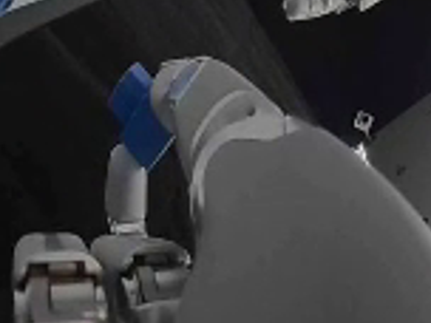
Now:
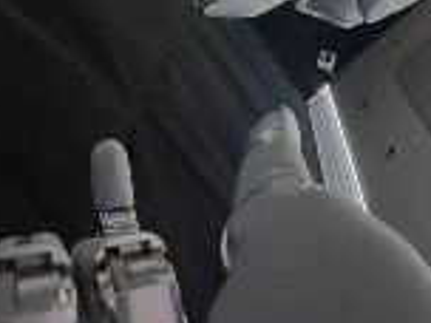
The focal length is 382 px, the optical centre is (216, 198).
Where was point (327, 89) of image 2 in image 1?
[362, 148]
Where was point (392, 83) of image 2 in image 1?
[429, 151]
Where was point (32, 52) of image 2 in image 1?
[85, 102]
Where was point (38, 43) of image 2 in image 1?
[91, 93]
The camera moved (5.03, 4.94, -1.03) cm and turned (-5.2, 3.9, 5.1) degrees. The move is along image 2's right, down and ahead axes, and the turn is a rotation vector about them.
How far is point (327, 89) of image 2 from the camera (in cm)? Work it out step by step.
Same point in image 1: (362, 148)
Lens distortion: too large to triangulate
Depth by eye ≈ 313.8 cm
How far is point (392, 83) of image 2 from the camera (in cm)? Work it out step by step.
Same point in image 1: (429, 151)
Lens distortion: too large to triangulate
Depth by eye ≈ 252.5 cm
